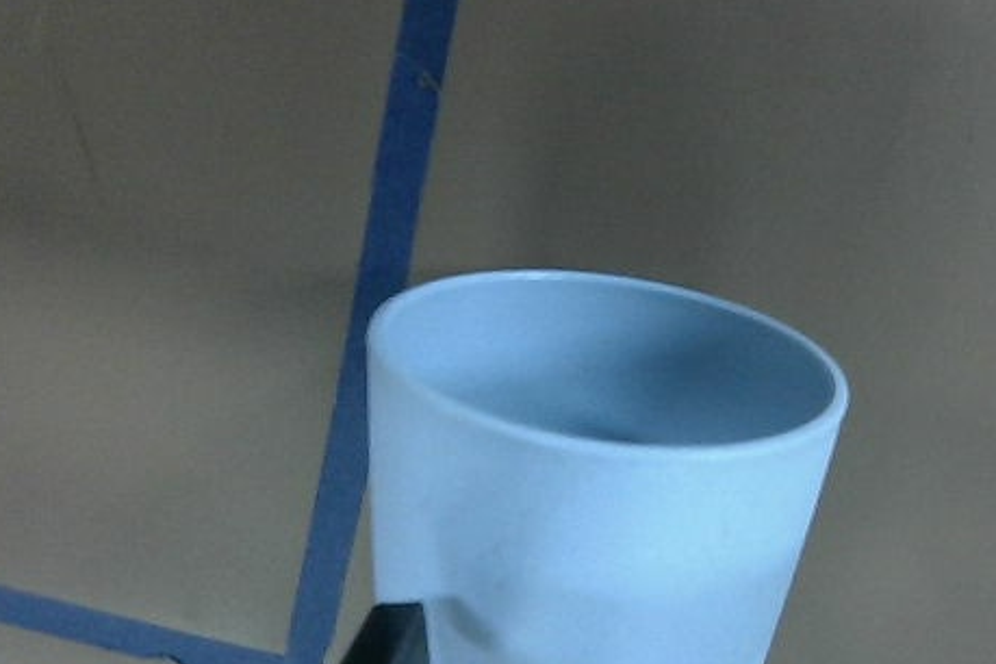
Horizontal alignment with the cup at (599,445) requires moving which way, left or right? left
